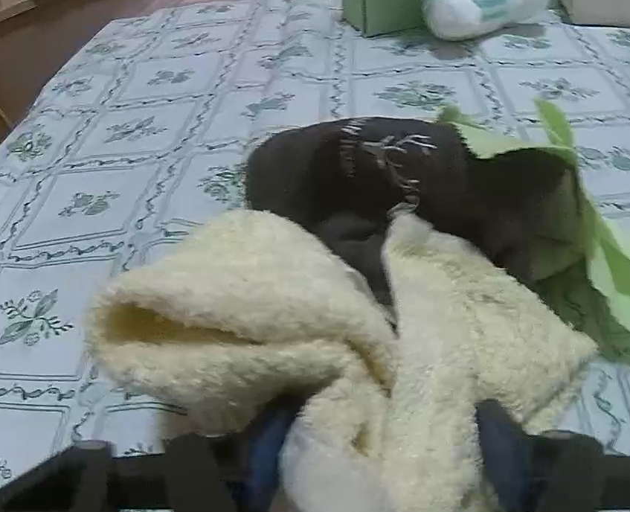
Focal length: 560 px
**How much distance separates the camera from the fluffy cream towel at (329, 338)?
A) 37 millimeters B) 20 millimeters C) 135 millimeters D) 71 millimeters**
C

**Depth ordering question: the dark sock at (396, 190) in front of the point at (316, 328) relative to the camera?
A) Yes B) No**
B

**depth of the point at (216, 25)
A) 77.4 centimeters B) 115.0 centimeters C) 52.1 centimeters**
C

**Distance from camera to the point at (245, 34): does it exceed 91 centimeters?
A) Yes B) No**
B

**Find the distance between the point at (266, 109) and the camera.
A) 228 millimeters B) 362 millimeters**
B

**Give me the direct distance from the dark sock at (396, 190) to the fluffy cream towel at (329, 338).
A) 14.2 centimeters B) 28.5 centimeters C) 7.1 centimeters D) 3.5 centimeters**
C

